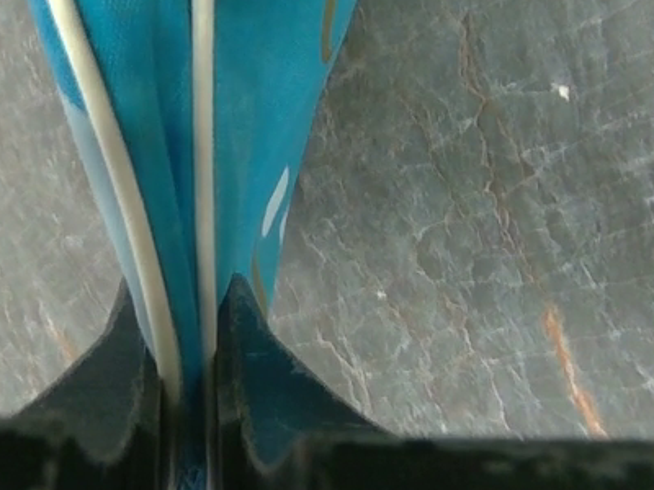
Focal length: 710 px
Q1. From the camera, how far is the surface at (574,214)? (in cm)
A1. around 26.2 centimetres

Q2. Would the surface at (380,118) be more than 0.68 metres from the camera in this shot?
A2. no

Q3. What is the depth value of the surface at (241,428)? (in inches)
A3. around 2.8 inches

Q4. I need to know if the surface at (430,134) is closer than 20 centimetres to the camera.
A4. no

